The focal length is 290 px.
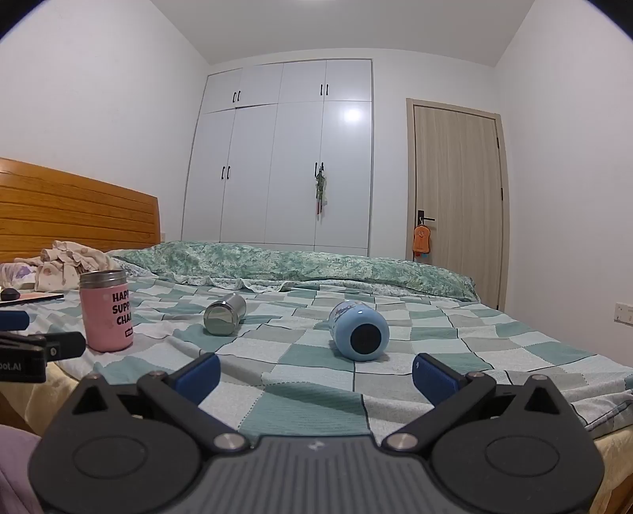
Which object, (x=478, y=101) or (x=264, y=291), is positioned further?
(x=478, y=101)

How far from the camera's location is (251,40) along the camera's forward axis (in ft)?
6.884

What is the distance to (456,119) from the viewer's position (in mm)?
2121

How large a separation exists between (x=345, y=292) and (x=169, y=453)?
102.6 cm

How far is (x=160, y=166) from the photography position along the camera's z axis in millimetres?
2109

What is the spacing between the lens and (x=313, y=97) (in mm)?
2294

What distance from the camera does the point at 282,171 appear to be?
2381mm

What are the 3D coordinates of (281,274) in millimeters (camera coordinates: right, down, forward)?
(-155, -47, 1203)

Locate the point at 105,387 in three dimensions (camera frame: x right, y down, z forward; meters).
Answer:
(-0.064, 0.031, 0.067)

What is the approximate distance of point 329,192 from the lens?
2334mm

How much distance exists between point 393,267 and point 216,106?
2.526 m

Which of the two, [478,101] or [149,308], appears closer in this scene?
[149,308]

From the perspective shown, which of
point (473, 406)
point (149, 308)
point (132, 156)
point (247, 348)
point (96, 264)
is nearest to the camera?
point (473, 406)

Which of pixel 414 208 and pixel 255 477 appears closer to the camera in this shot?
pixel 255 477

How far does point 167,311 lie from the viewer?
654 millimetres

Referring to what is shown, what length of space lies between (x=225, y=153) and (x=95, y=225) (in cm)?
144.4

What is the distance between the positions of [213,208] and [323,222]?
103.2 cm

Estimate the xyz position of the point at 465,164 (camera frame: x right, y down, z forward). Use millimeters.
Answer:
(1258, -1036, 2145)

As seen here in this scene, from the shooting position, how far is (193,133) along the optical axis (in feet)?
8.109

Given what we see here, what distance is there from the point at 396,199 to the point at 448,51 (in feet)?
5.761

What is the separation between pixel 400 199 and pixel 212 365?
2362mm

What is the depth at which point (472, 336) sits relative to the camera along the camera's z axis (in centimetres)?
52.7

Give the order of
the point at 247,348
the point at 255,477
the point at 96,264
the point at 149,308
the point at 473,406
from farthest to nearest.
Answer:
the point at 96,264 → the point at 149,308 → the point at 247,348 → the point at 473,406 → the point at 255,477
